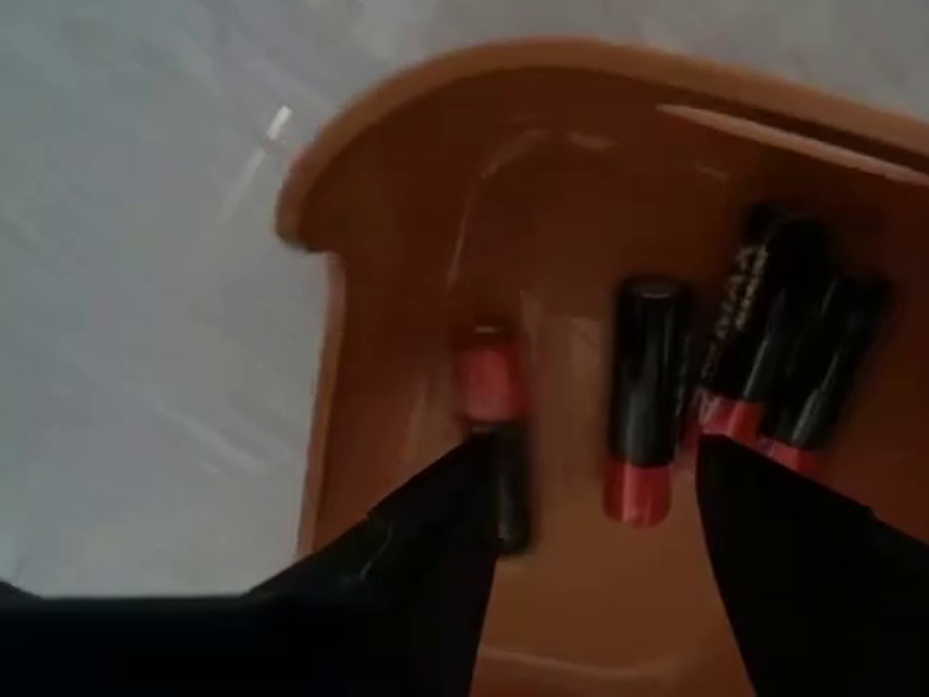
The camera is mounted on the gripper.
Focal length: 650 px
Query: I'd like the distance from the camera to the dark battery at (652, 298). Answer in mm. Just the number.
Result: 121
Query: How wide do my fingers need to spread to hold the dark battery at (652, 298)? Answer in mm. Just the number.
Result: 13
